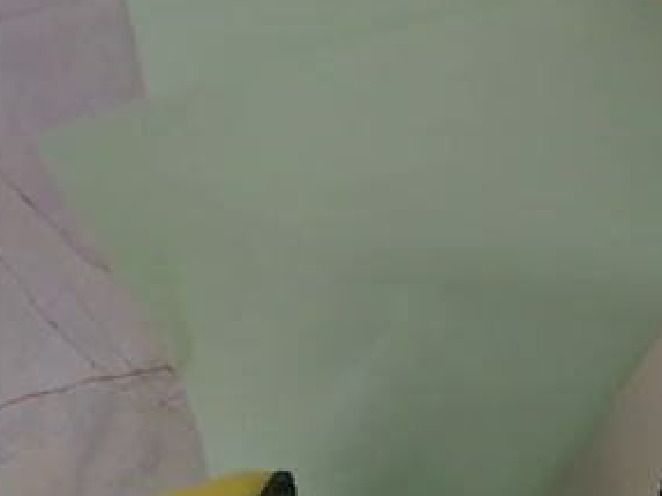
How far away from the viewer does point x=153, y=252 sit? Answer in centimeters.
=> The camera is 12.6cm from point x=153, y=252.
How far away from the viewer does point x=95, y=386 sit? Answer in centimeters.
=> The camera is 12.8cm from point x=95, y=386.
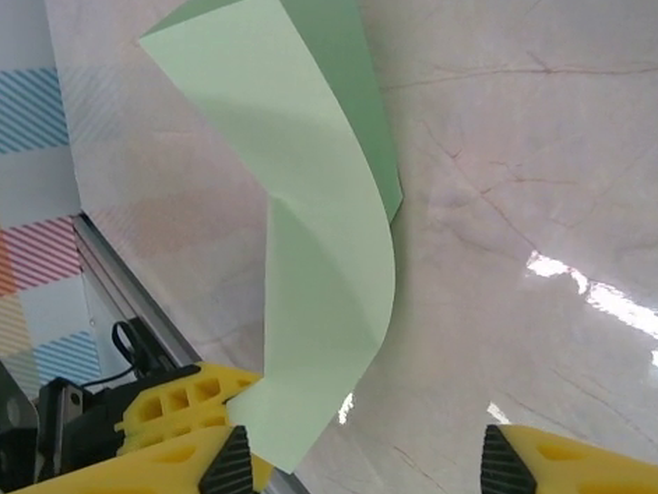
How far away from the viewer does point x=398, y=384 sit? Answer in centimeters.
=> The camera is 21.9cm from point x=398, y=384.
How far away from the viewer does point x=562, y=219 sit? Answer in centimeters.
=> The camera is 14.0cm from point x=562, y=219.
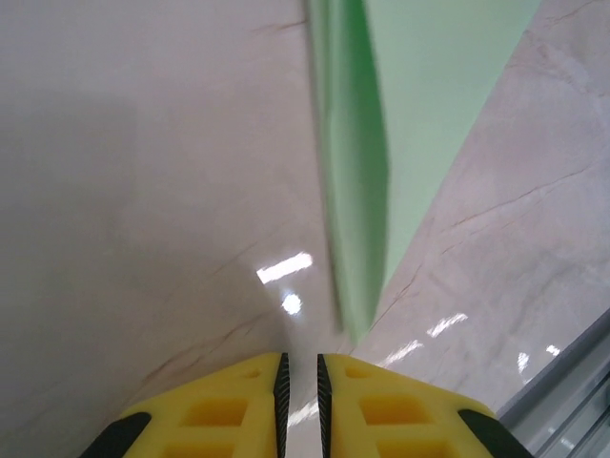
How far away from the viewer does point x=400, y=290 sit? Answer in centimeters.
=> The camera is 11.6cm from point x=400, y=290.
How far away from the viewer does point x=168, y=395 sit? Answer in centimeters.
=> The camera is 6.8cm from point x=168, y=395.
